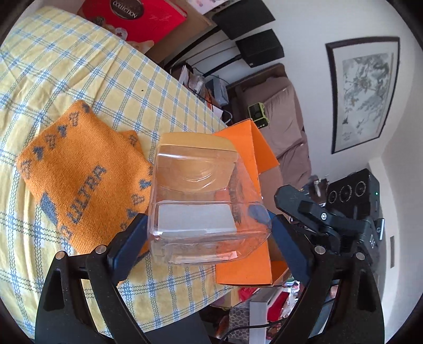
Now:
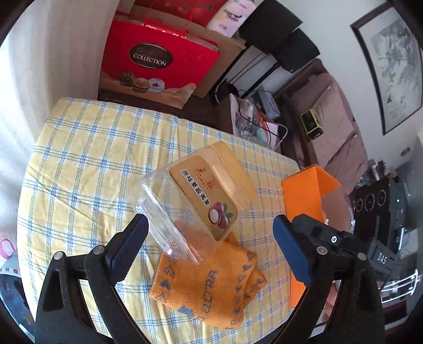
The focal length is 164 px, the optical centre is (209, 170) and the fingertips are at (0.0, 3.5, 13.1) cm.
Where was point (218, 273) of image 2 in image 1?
[107, 174]
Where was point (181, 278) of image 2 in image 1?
[59, 155]
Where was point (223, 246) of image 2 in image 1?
[124, 144]
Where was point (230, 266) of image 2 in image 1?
[124, 174]
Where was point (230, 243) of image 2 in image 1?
[133, 147]
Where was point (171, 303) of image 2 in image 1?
[35, 181]
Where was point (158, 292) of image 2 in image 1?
[26, 157]
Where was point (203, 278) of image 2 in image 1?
[86, 170]
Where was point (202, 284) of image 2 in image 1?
[81, 178]
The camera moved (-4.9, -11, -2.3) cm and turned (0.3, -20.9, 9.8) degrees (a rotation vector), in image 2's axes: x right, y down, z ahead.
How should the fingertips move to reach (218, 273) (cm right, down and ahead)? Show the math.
Same point in image 1: (107, 174)
Lens distortion: too large to triangulate
Depth by eye: about 17.0 cm
Right of the camera: about 1.0 cm
Down from the camera: about 12.4 cm
From the fingertips = (right, down, depth) - fingertips = (1.0, 12.4, 17.0) - (0.0, 3.5, 13.1) = (1.0, 8.9, 3.9) cm
Would the fingertips close on that exact spot? no
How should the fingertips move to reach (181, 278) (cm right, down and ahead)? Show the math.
Same point in image 1: (59, 155)
Lens distortion: too large to triangulate
Depth by eye: about 14.5 cm
Right of the camera: about -3.1 cm
Down from the camera: about 11.5 cm
From the fingertips = (right, down, depth) - fingertips = (-3.1, 11.5, 14.5) - (0.0, 3.5, 13.1) = (-3.1, 8.0, 1.4) cm
Would the fingertips close on that exact spot? no
